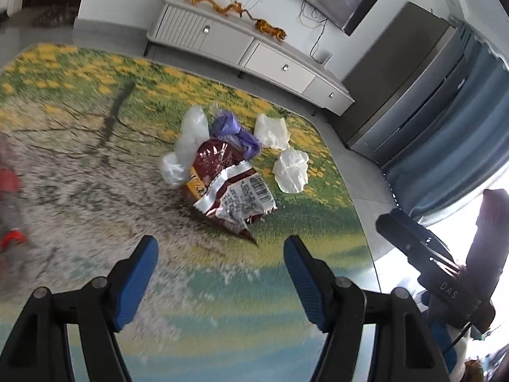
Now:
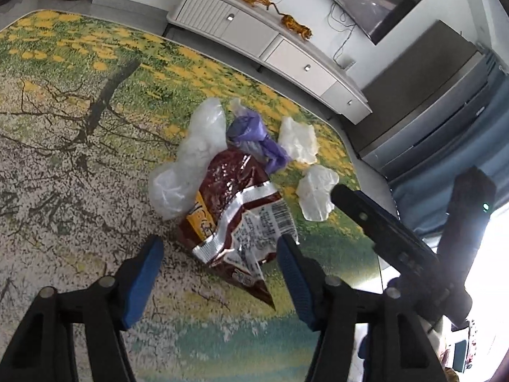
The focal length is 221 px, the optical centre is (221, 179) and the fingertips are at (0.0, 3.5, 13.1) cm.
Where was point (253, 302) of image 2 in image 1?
[245, 253]
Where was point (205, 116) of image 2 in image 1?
[192, 119]
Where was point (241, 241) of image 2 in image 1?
[228, 205]
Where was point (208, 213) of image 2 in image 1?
[201, 180]
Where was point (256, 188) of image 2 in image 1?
[235, 166]
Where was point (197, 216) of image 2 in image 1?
[193, 183]
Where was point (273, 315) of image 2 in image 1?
[263, 264]
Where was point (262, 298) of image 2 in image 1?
[248, 239]
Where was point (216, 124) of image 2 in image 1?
[200, 124]
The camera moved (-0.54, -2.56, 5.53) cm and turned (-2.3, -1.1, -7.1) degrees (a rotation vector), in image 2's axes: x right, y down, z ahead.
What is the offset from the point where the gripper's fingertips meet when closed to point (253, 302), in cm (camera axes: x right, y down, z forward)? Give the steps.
Match in image 1: (245, 253)
Lens distortion: too large to triangulate
Depth ≈ 14.0 cm
Right of the camera ≈ 2.3 cm
Down from the camera ≈ 8.8 cm
Offset = (right, down, depth) - fingertips = (2.3, 8.8, 14.0) - (0.0, 3.5, 13.1) = (2.3, 5.3, 0.9) cm
Between the fingers? no
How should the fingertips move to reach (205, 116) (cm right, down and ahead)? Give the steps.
Match in image 1: (192, 119)
Lens distortion: small
With the camera's turn undone = (192, 119) rotated by (2.3, 1.1, 7.1) degrees = (204, 107)
Shift in y = 107 - 116 = -9 px, too small to triangulate
Depth ≈ 15.8 cm
Right of the camera ≈ -1.2 cm
Down from the camera ≈ -4.7 cm
Offset = (right, down, depth) - fingertips = (-1.2, -4.7, 15.8) - (0.0, 3.5, 13.1) = (-1.2, -8.2, 2.7) cm
Between the fingers? no
